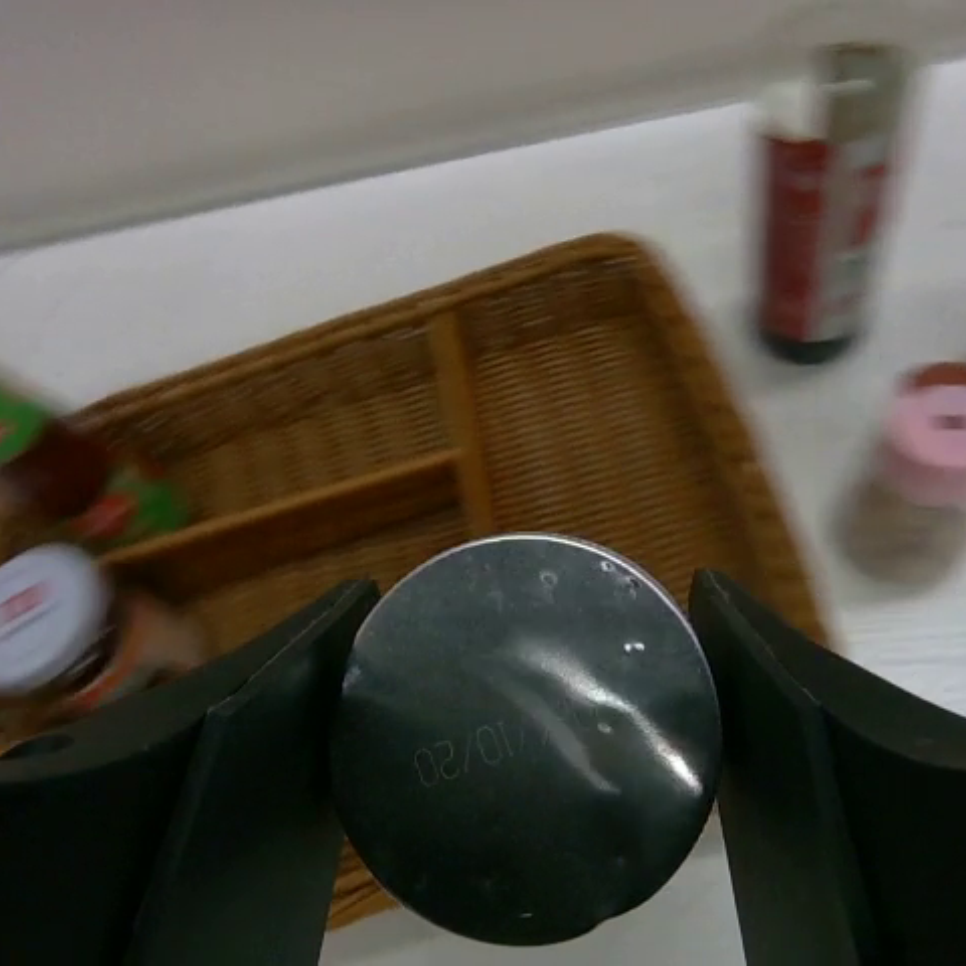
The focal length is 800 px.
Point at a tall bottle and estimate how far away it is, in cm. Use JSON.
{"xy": [89, 488], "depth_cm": 37.5}
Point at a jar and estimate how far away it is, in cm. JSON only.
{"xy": [956, 417], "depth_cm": 28.4}
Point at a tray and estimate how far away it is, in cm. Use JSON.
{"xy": [532, 393], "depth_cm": 45.1}
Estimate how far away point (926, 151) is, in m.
0.49
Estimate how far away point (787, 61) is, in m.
0.56
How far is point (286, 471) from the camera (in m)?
0.46
